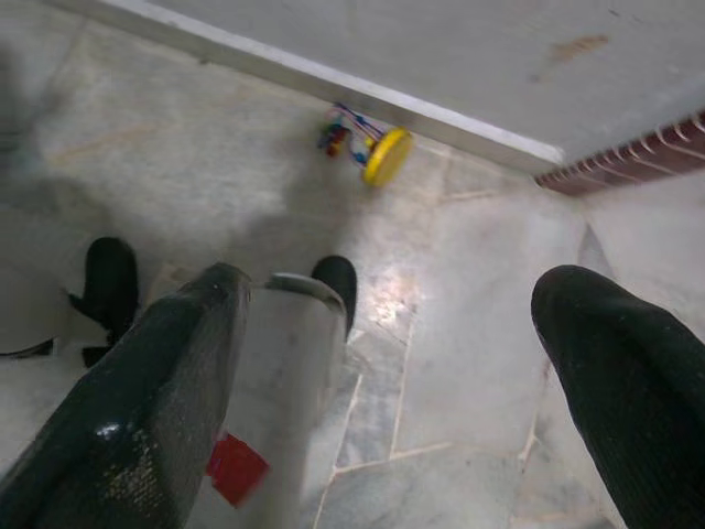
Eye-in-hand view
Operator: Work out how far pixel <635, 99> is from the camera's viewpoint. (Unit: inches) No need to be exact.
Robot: About 14 in
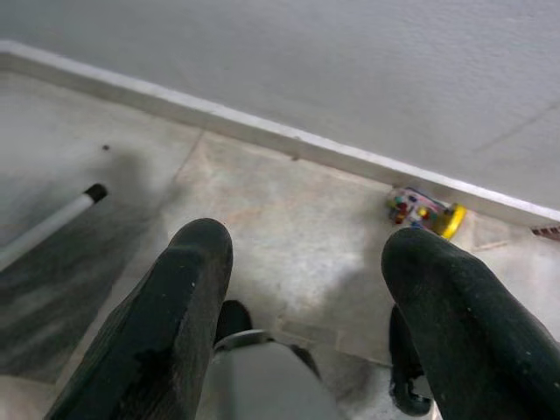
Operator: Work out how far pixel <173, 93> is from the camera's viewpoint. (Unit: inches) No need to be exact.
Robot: About 23 in
